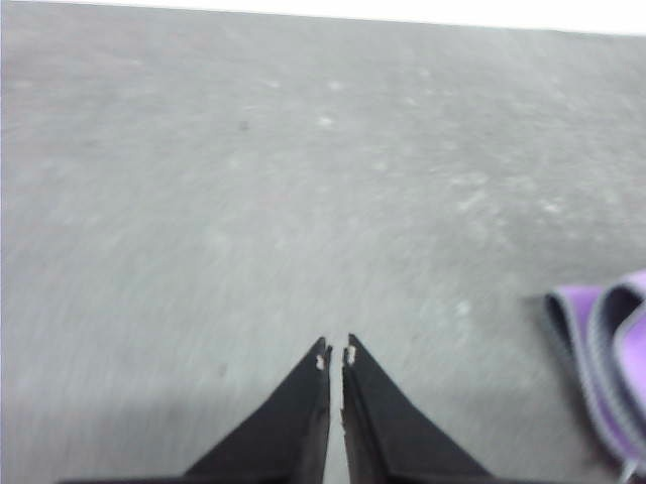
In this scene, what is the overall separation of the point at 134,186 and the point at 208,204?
0.194ft

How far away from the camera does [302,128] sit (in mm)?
432

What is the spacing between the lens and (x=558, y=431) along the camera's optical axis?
244 mm

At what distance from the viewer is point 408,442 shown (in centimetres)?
7.7

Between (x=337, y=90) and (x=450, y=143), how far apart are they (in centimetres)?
13.9

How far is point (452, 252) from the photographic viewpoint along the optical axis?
0.334 meters

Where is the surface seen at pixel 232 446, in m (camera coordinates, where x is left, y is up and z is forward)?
(0.017, -0.034, 0.075)

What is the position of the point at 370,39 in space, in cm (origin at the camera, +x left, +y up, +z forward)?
(-4.6, 26.4, 60.1)

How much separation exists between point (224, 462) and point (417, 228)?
0.956ft

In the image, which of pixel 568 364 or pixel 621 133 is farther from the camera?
pixel 621 133

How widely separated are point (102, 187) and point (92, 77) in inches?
7.12

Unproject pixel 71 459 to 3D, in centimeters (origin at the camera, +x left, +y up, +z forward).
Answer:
(12.1, -10.0, 21.0)

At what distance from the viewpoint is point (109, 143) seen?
1.260 feet

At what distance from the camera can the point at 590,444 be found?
24.0 centimetres

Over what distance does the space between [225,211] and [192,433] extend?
16.4 cm

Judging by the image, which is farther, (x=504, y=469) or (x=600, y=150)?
(x=600, y=150)

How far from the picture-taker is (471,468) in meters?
0.071

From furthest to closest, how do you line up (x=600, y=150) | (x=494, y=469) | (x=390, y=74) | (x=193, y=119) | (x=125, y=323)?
(x=390, y=74)
(x=600, y=150)
(x=193, y=119)
(x=125, y=323)
(x=494, y=469)

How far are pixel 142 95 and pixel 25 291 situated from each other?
24.2cm

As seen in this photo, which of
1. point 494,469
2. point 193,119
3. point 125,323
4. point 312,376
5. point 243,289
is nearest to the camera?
point 312,376

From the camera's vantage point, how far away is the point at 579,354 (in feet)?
0.847

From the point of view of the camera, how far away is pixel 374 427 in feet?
0.266

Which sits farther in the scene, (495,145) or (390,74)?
(390,74)
